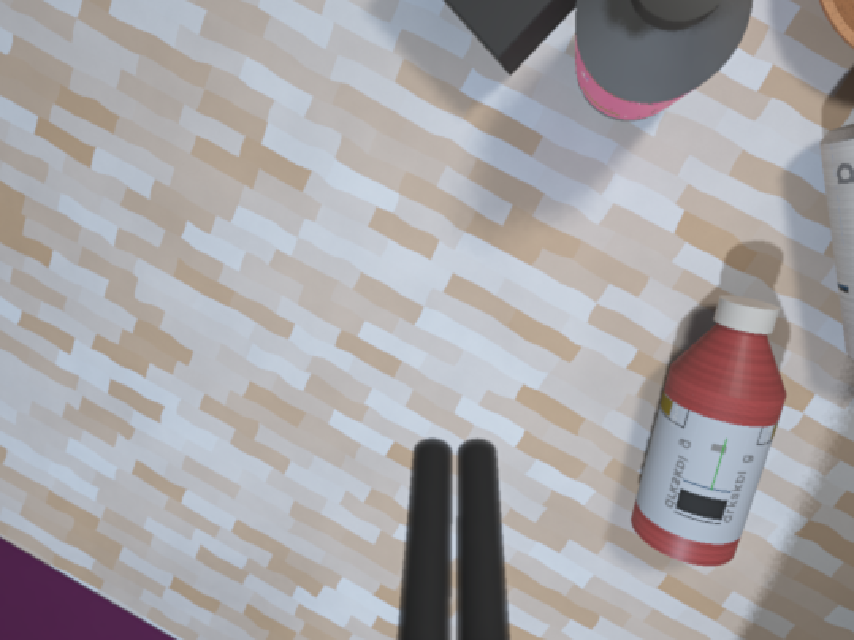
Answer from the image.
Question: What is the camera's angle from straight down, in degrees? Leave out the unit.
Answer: 19

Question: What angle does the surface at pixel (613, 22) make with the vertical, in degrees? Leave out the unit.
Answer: 28

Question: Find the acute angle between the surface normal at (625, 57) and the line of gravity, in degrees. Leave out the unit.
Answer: 62

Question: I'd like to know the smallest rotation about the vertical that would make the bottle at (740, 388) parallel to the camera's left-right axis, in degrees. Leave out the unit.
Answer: 83

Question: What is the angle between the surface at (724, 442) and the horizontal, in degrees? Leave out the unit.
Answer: 2

